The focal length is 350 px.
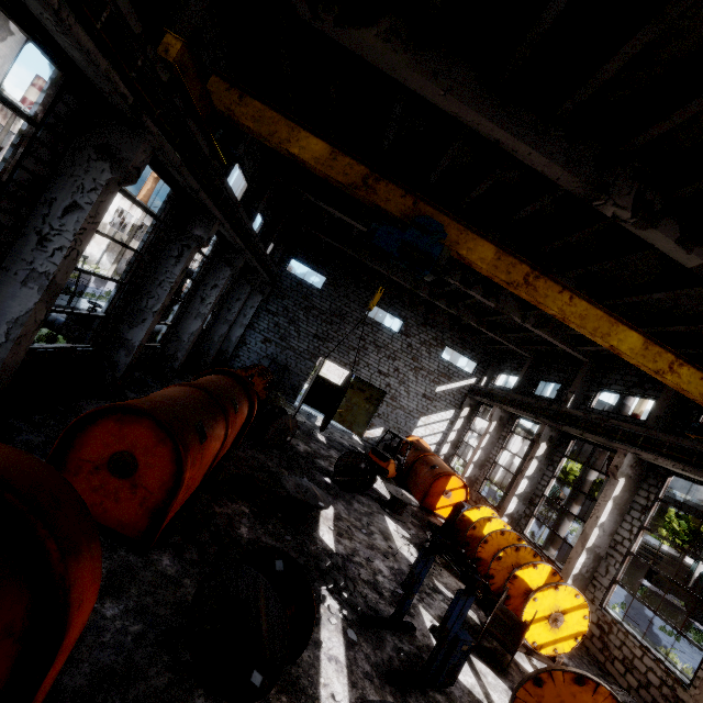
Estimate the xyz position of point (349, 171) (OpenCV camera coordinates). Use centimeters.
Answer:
(-4, -418, 818)

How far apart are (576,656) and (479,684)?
19.3 ft

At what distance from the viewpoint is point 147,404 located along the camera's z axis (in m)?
6.34

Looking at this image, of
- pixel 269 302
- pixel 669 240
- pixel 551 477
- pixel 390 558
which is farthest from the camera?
pixel 269 302

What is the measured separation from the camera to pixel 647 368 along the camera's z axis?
8992mm

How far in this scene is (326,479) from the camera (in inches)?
549

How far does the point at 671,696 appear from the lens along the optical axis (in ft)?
30.1

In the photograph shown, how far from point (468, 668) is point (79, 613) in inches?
317

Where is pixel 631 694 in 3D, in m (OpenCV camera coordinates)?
(7.90, 9.70, 9.94)

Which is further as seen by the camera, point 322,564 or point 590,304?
point 590,304

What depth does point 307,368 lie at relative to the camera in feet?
81.6

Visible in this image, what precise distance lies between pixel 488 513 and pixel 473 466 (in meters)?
7.76

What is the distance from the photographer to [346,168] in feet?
26.8

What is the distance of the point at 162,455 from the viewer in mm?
6086

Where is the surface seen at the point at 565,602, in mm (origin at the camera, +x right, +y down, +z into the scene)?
(5717, 6717, 9406)

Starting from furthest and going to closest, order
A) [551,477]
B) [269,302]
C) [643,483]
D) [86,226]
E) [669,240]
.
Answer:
[269,302] → [551,477] → [643,483] → [669,240] → [86,226]

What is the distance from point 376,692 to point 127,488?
538 cm

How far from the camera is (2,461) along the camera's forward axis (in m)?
3.08

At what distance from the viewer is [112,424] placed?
19.7 ft

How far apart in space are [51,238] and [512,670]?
1344cm

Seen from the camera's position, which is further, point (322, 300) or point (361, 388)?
point (361, 388)

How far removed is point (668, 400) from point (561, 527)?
7243mm
